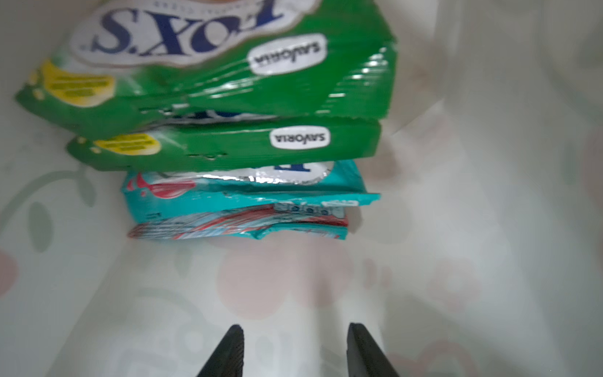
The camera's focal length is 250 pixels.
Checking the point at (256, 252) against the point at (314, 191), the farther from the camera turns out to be the point at (256, 252).
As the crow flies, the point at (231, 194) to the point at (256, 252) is 0.043 m.
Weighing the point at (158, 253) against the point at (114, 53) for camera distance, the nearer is the point at (114, 53).
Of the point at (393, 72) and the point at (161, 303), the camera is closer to the point at (393, 72).
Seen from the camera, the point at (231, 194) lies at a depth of 0.138 m.
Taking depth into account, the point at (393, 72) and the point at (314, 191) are 0.068 m apart.
